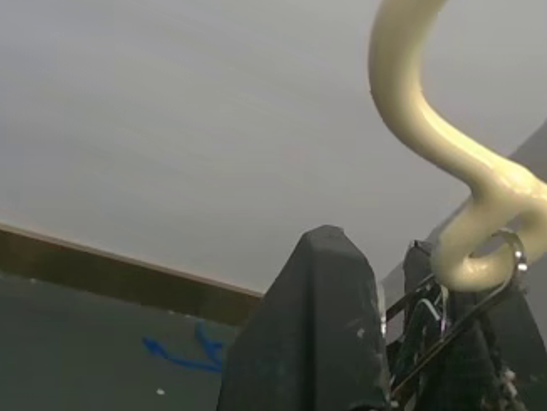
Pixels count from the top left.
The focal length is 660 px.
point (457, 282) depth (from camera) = 8.2 cm
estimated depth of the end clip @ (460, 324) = 7.4 cm
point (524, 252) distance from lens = 8.6 cm
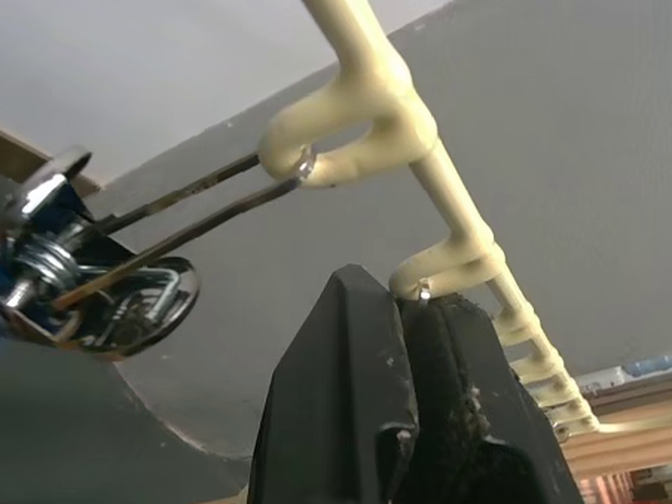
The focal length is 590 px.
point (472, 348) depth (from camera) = 7.5 cm
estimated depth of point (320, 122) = 7.2 cm
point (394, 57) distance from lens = 6.8 cm
